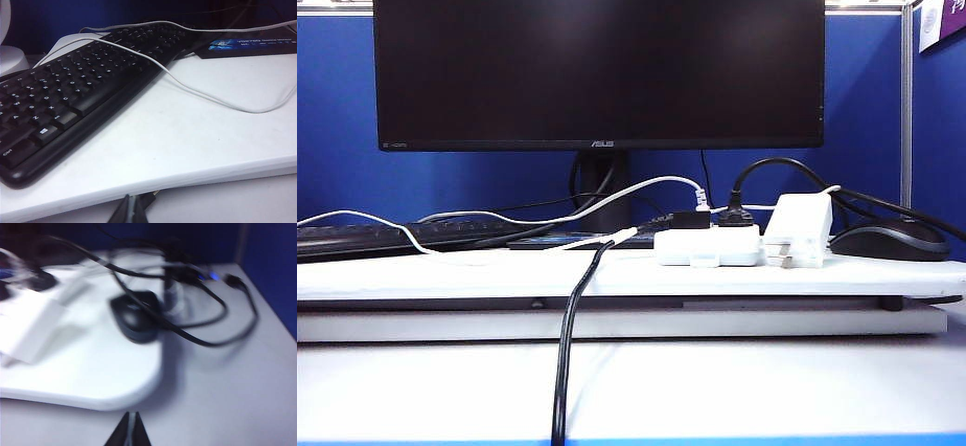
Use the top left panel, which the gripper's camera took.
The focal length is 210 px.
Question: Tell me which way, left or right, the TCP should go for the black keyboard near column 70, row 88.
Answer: Left.

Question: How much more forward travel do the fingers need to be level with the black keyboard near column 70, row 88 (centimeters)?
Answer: 16.0 centimetres.

